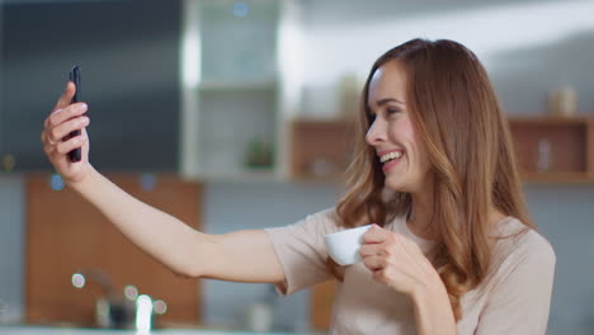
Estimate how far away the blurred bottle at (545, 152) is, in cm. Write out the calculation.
Opposite edges: (545, 138), (543, 171)
Physical span ≈ 16.2 cm
Apparent span = √((545 - 543)² + (171 - 138)²) = 33 px
Focal length ≈ 720 px
Depth = focal length · physical span / apparent span = 720 · 16.2 / 33 = 353.5 cm
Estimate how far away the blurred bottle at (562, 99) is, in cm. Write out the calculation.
Opposite edges: (563, 85), (563, 117)
Physical span ≈ 15.1 cm
Apparent span = 117 - 85 = 32 px
Depth = focal length · physical span / apparent span = 720 · 15.1 / 32 = 339.8 cm
